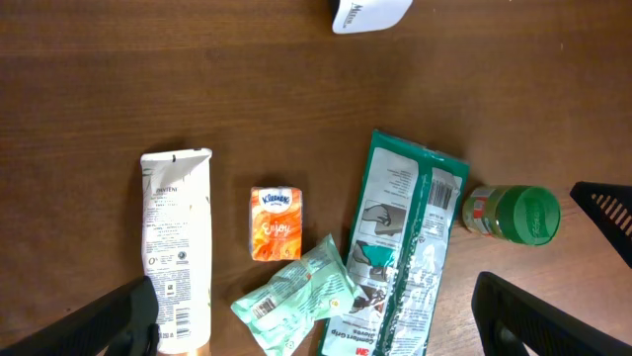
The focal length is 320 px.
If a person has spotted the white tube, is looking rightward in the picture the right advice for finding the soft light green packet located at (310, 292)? Yes.
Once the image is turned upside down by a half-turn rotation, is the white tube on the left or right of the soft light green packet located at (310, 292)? Right.
